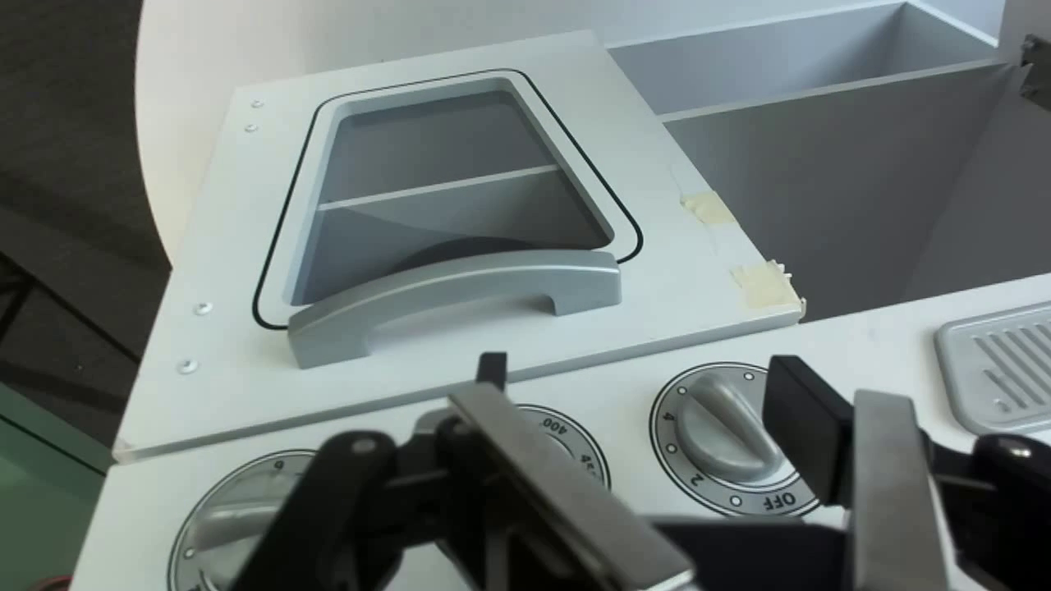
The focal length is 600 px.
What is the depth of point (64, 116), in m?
1.11
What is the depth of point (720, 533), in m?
0.09
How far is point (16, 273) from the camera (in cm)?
130.6
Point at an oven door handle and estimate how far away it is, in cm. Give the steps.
Position in the image: (571, 276)
Edge pixels: (287, 333), (617, 264)
Span in the image = sqrt((617 - 287)**2 + (333 - 264)**2) = 337 px
Actual span ~ 12.1 cm
Distance from the camera = focal length * actual span / span in the image = 600 * 12.1 / 337 = 21.5 cm
